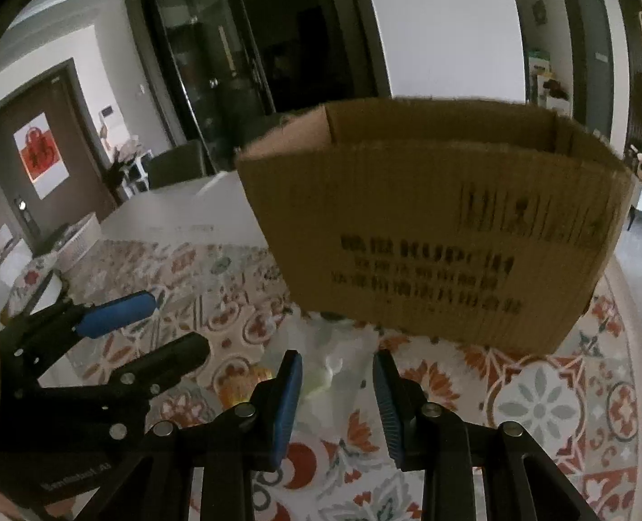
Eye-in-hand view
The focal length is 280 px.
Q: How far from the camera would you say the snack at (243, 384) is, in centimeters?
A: It's roughly 19.3 cm from the lens.
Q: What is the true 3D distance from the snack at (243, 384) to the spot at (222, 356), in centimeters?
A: About 5.9 cm.
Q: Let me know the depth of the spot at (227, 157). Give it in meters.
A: About 1.823 m.
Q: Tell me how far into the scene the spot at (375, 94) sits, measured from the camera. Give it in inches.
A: About 45.8 in from the camera.
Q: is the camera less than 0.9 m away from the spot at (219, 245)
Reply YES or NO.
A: YES.
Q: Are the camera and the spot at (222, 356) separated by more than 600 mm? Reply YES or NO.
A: NO.
